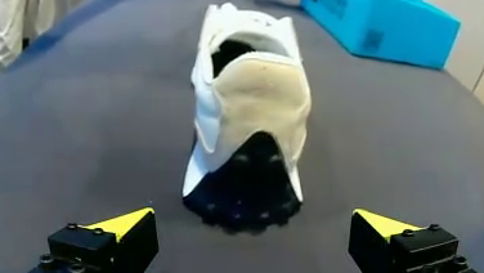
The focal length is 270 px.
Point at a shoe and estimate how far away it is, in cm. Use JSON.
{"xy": [250, 83], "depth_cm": 14.4}
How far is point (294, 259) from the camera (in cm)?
17.4
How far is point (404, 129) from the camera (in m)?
0.329
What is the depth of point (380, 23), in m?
0.473
